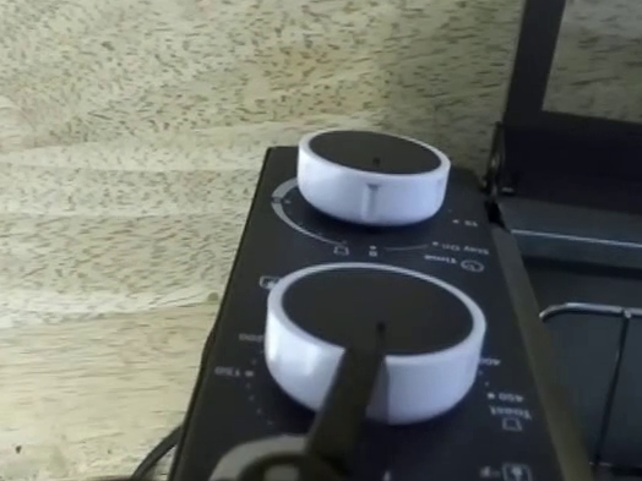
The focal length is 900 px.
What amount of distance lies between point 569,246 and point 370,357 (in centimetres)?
15.0

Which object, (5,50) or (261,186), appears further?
(5,50)

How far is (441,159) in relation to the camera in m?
0.251

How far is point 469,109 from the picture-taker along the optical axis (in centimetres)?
31.4

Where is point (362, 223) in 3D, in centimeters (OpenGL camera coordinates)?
(1.1, 0.5, -23.9)

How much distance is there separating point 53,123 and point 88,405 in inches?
4.23

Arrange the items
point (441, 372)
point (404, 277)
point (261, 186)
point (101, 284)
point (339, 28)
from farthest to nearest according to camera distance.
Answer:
1. point (101, 284)
2. point (339, 28)
3. point (261, 186)
4. point (404, 277)
5. point (441, 372)

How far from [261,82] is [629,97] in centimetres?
12.9

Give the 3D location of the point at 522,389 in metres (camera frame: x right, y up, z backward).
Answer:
(0.042, -0.031, -0.181)

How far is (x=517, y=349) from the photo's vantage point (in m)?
0.195

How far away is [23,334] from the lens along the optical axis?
1.135 feet

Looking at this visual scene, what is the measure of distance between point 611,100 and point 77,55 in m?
0.182

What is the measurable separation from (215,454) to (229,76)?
18.3 centimetres

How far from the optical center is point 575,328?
0.247 metres

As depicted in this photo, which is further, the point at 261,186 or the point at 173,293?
the point at 173,293

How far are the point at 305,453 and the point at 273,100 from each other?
21.2cm

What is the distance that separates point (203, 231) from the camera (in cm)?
33.2

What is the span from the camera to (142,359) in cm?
34.8

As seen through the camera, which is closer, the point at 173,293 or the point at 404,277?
the point at 404,277

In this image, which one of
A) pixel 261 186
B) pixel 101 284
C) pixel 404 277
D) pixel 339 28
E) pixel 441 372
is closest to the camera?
pixel 441 372

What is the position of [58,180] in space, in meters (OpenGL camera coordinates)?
(-0.089, 0.020, -0.328)

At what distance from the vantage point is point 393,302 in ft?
0.576

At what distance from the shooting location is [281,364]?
16.6 cm
